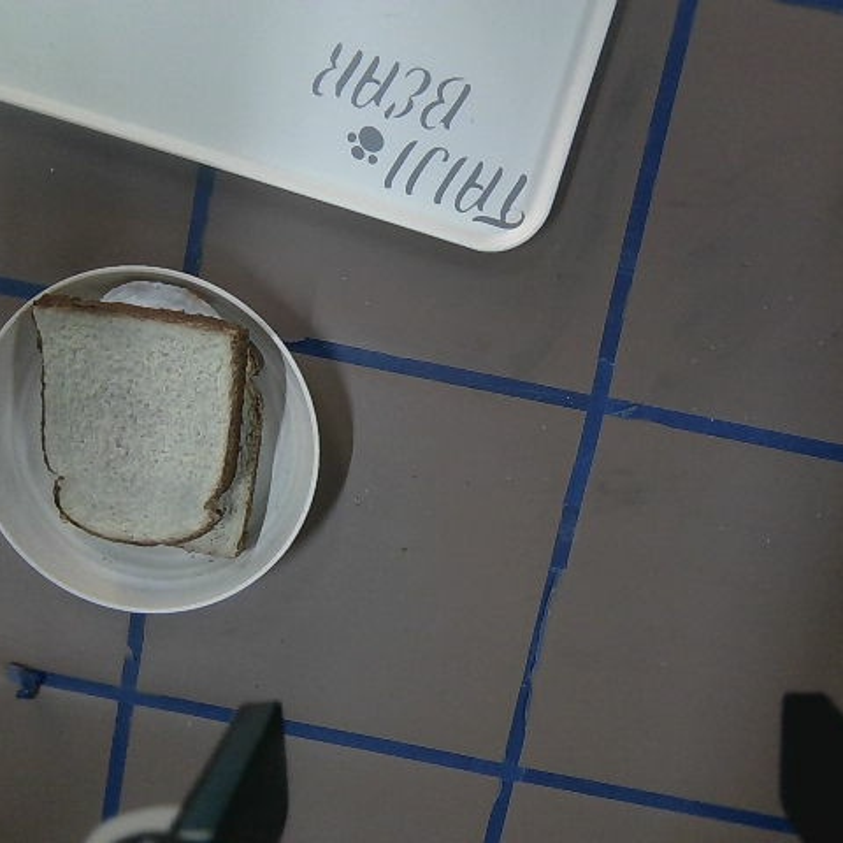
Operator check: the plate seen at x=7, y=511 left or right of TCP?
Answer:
left
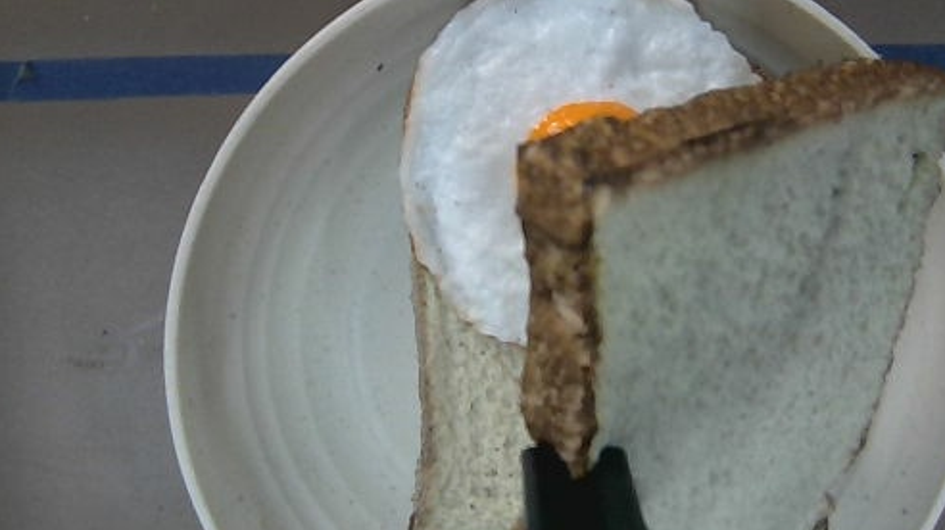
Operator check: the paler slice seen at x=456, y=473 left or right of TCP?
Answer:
left
